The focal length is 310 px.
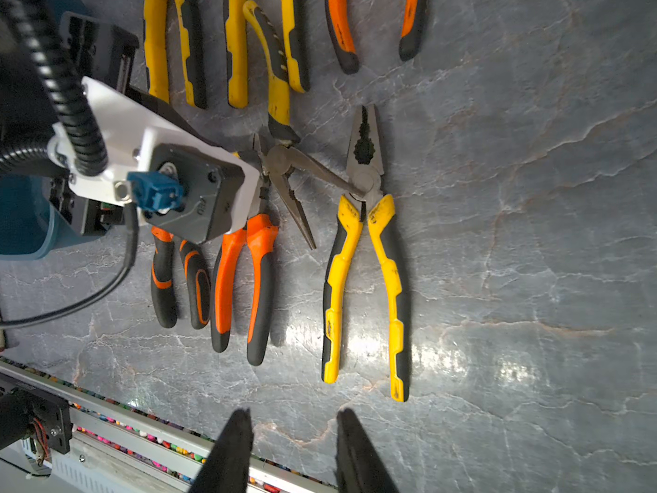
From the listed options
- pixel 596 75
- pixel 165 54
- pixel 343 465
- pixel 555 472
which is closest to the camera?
pixel 343 465

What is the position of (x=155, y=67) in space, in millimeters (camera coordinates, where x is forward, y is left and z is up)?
(246, 144, 139)

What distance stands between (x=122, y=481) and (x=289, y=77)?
0.452 meters

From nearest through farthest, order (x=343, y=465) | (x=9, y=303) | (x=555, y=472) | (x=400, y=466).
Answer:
(x=343, y=465)
(x=555, y=472)
(x=400, y=466)
(x=9, y=303)

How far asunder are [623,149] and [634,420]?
132mm

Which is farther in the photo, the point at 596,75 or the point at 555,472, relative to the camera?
the point at 555,472

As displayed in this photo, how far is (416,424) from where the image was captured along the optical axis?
0.224 metres

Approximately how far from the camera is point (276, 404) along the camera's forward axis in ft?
0.852

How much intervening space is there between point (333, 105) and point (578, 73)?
0.128 metres

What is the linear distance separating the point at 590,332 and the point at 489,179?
0.093m

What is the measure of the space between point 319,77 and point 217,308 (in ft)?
0.578

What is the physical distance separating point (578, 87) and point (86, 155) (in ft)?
0.738

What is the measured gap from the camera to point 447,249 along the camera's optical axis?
0.205m

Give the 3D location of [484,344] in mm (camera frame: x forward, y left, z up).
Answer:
(205, -93, -56)

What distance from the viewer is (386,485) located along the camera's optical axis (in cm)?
6.7

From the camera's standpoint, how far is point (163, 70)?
0.252 metres

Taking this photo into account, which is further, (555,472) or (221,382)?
(221,382)

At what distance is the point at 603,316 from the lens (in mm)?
185

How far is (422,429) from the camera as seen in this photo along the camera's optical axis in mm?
223

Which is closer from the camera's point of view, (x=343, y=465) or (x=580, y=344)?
(x=343, y=465)

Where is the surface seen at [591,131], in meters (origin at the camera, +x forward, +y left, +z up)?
(0.178, -0.130, 0.054)

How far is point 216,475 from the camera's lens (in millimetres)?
64

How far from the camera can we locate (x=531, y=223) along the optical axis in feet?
0.624
